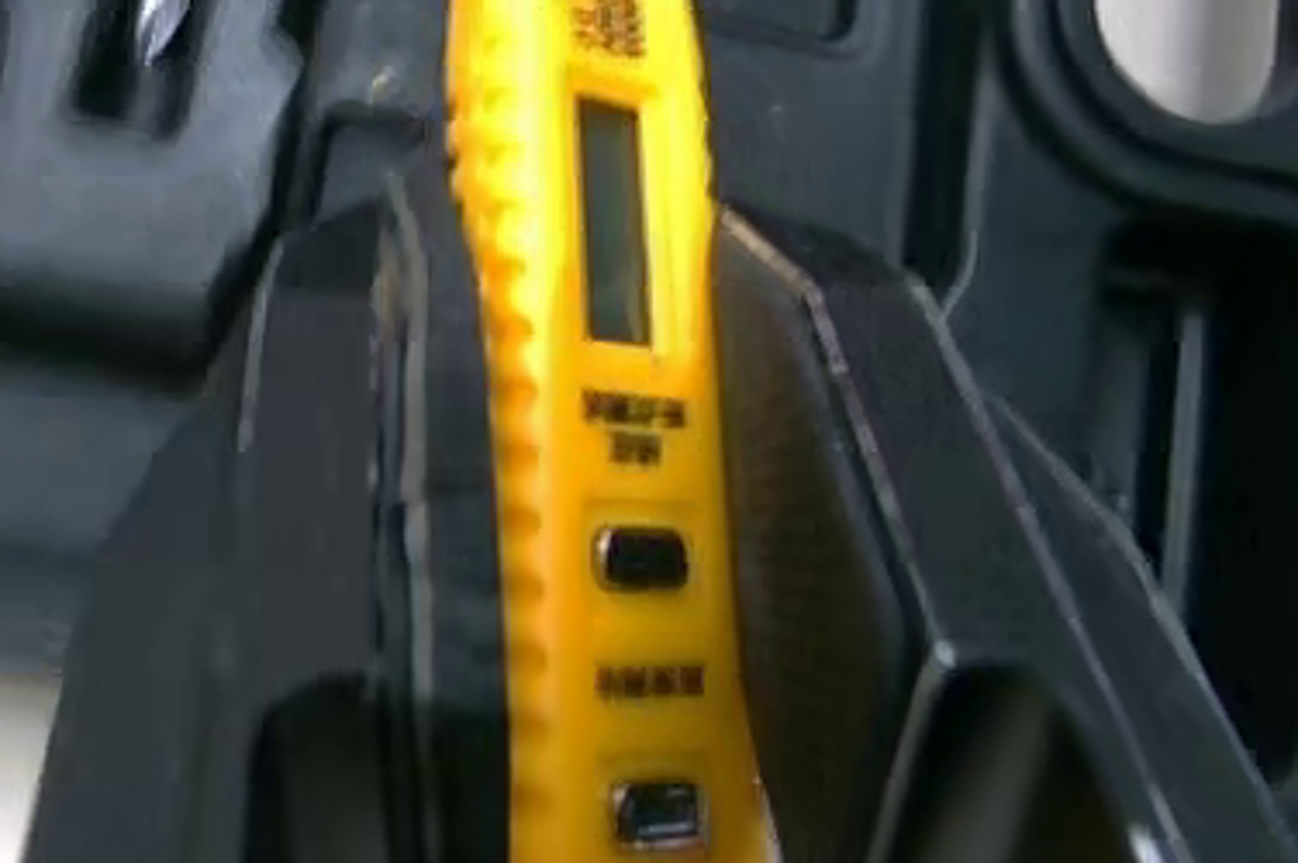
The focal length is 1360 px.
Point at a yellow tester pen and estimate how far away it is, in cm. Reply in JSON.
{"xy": [578, 70], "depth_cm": 8.9}
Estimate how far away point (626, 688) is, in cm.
7.4
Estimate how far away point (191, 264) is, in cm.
13.5
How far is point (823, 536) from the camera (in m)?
0.065
